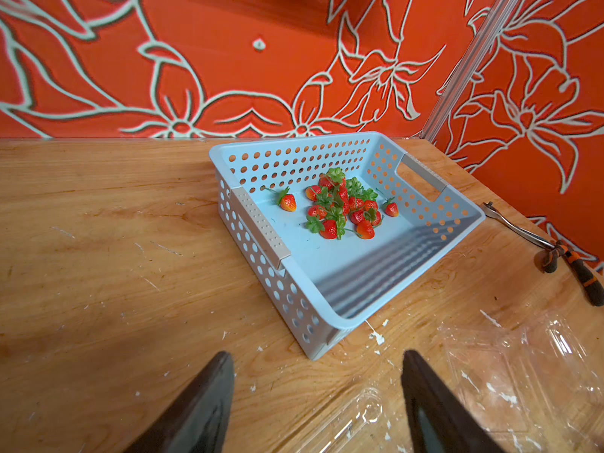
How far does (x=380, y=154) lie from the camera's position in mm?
426

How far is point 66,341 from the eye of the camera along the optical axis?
196mm

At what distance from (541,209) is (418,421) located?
759 mm

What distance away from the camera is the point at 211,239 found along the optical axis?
0.29 meters

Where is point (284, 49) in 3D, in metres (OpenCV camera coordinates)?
(-0.027, -0.276, 0.417)

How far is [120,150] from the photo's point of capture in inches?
13.59

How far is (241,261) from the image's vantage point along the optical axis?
279 mm

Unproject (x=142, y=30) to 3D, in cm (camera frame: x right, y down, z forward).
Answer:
(-19.7, -23.0, 32.3)

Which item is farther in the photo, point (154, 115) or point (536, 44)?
point (536, 44)

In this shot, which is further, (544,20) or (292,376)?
(544,20)

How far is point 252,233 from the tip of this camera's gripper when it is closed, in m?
0.14

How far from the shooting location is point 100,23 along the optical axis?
0.30 metres

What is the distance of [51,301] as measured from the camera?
0.691 feet

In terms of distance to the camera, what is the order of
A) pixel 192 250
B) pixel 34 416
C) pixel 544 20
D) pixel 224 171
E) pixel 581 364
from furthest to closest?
1. pixel 544 20
2. pixel 581 364
3. pixel 192 250
4. pixel 224 171
5. pixel 34 416

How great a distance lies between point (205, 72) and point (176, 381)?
1.243ft

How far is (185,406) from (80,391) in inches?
6.55

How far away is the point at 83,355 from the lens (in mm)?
193

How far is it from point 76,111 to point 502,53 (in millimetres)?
866

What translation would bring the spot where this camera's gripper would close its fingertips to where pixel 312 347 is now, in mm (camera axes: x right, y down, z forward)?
(3, 46, 115)

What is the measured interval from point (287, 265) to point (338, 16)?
435 mm

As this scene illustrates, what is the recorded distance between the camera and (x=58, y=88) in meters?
0.32

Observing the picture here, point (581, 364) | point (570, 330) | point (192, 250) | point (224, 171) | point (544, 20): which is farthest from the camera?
point (544, 20)

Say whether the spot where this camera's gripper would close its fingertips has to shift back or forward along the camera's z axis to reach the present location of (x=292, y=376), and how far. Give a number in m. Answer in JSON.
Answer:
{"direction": "forward", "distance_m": 0.119}

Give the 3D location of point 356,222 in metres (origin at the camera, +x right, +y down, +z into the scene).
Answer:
(0.080, -0.006, 0.360)

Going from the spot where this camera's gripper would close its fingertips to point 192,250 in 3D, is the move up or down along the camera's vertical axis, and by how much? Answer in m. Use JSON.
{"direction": "up", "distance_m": 0.025}

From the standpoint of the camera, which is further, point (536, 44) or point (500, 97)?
point (500, 97)

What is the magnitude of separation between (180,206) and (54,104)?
20.1 cm
